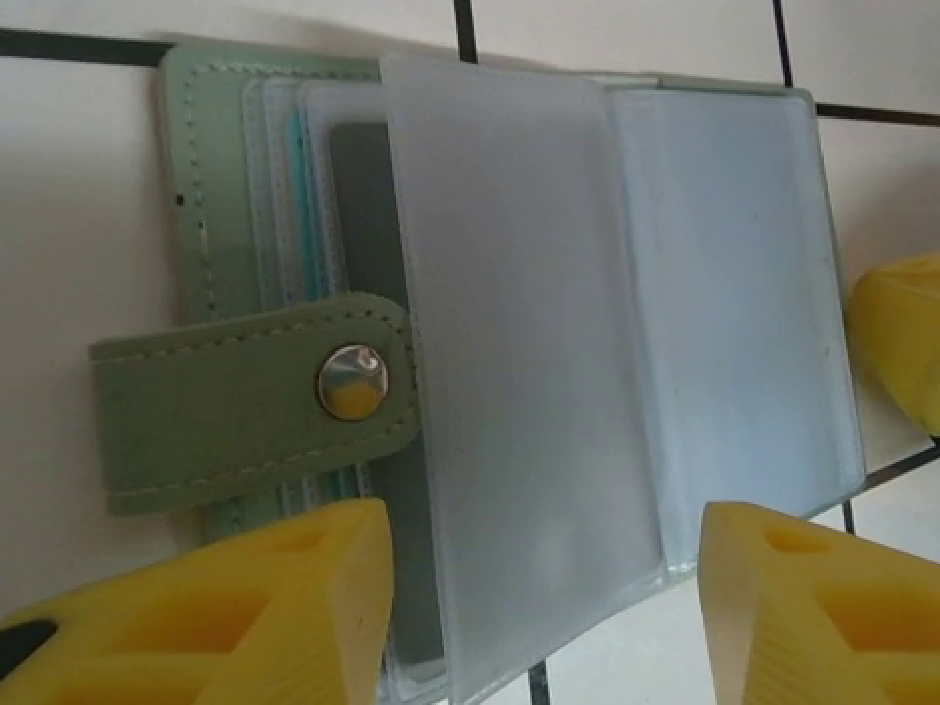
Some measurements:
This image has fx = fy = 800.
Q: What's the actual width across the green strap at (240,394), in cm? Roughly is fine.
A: Somewhere near 2 cm.
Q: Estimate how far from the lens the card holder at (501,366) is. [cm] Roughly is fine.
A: Depth: 13 cm.
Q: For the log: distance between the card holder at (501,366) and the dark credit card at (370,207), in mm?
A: Estimated: 35 mm.
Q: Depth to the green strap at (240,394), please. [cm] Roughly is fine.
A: About 10 cm.
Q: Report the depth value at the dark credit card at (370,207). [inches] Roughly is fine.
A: It's about 5 in away.
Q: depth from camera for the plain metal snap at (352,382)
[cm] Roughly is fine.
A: I'd say 11 cm.
